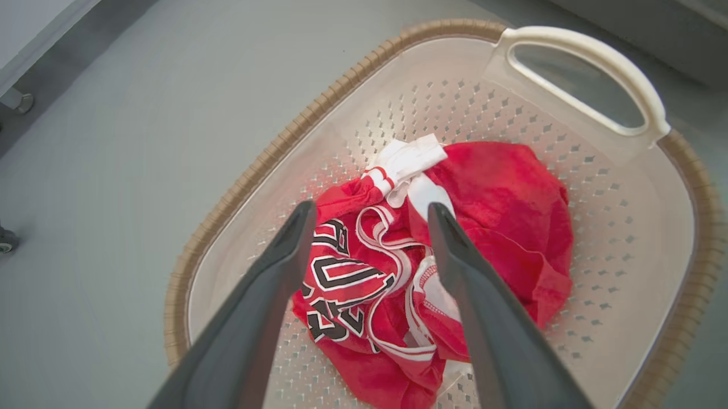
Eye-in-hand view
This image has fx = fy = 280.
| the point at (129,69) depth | 16 inches. |
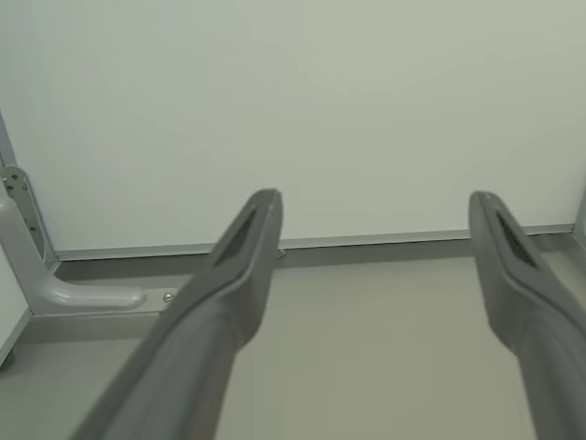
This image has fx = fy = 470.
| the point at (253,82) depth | 27 inches. |
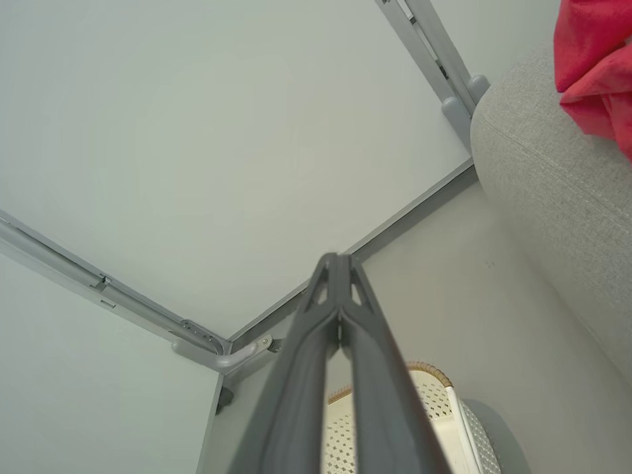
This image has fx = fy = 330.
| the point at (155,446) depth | 29 inches. |
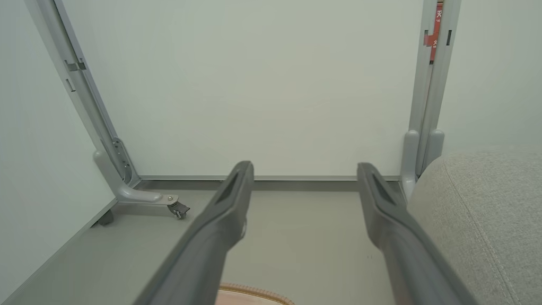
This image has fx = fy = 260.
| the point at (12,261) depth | 24 inches. |
